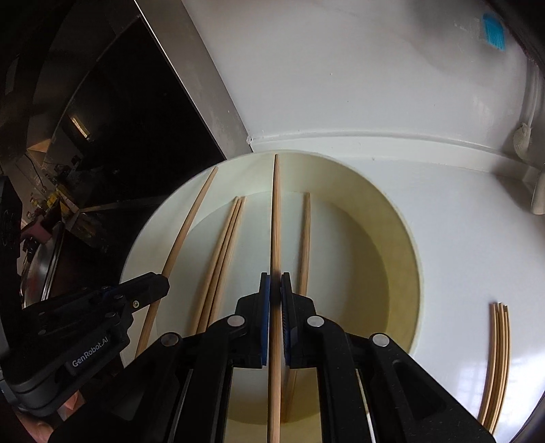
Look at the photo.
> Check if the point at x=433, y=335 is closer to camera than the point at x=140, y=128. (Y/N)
Y
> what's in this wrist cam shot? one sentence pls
A black gripper holds a thin wooden stick over a cream bowl with more sticks in it, on a white surface with a few more sticks off to the right.
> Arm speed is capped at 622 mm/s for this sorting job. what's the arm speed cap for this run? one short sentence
The arm speed cap is 622 mm/s.
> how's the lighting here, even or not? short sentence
It's uneven, bright on the white surface and very dark at the upper left.
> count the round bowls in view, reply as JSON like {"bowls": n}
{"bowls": 1}
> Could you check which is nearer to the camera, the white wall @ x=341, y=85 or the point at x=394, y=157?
The white wall @ x=341, y=85
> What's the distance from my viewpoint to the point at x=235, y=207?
25.3 cm
